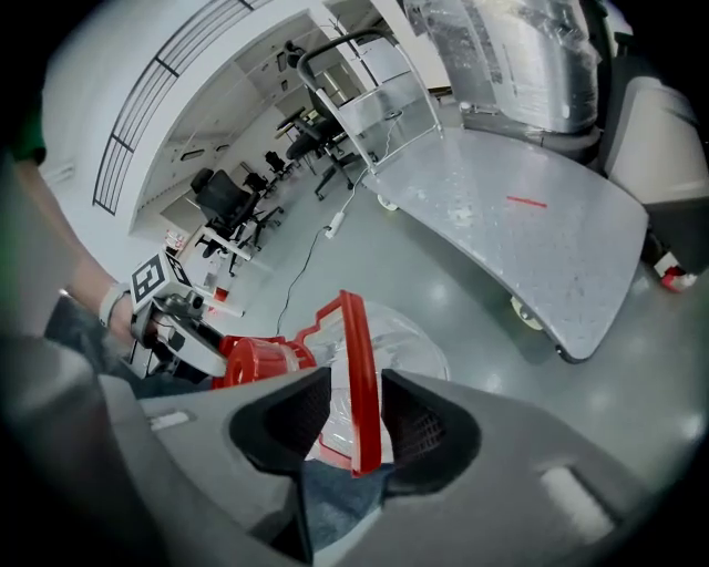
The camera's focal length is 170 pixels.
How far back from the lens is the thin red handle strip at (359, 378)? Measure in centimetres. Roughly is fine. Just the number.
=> 9
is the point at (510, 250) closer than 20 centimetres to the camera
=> nope
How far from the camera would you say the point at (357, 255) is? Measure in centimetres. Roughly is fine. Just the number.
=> 87
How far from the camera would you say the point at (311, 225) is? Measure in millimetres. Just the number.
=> 1332
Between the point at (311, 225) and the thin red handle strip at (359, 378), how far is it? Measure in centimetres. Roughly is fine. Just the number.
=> 142
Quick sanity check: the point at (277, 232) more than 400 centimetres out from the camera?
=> nope
